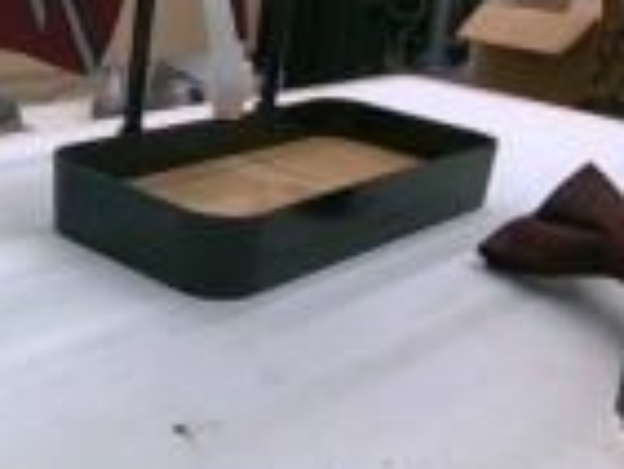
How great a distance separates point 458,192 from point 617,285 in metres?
0.079

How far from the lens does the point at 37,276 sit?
0.322 meters

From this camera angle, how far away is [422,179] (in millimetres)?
404

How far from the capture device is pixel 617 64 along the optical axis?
2.457 meters

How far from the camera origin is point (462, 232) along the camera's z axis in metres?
0.422

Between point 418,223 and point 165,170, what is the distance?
110mm

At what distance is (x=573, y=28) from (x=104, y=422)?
2.209 metres

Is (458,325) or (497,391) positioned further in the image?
(458,325)

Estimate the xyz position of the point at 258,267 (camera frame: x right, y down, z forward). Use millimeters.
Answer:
(-19, 11, 327)

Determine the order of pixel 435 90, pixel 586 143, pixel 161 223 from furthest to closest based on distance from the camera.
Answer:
1. pixel 435 90
2. pixel 586 143
3. pixel 161 223

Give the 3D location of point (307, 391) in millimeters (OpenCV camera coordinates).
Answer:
(-3, 44, 276)

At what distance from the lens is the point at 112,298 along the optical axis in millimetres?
316

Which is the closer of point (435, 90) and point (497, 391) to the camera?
point (497, 391)

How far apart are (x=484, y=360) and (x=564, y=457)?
52 mm

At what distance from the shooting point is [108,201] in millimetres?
336

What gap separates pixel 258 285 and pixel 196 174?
0.336ft

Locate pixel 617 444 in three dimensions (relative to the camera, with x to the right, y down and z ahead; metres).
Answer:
(0.079, 0.056, 0.274)

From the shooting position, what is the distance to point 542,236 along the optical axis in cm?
37.0

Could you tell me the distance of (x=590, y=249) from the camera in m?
0.354

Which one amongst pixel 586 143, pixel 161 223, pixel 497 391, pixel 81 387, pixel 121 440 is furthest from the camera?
pixel 586 143

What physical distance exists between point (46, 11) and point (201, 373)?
5.02 inches

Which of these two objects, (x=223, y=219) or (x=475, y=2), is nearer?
(x=223, y=219)

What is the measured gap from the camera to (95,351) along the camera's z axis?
27.9 centimetres
